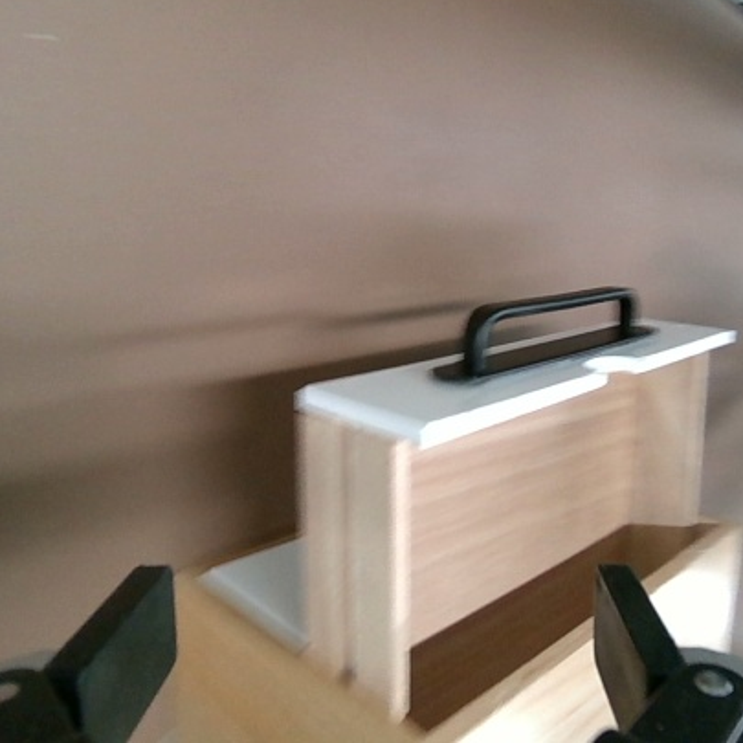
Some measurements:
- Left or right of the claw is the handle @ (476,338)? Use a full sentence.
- With the gripper as reference, the handle @ (476,338) sits to the right.
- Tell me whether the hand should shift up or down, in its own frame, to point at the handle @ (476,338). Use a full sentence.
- In the end effector's frame, pointing straight at the handle @ (476,338) requires the gripper to move up.
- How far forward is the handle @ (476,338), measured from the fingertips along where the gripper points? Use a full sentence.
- Measured along the approach axis, the fingertips are short of the handle @ (476,338) by 22.1 cm.
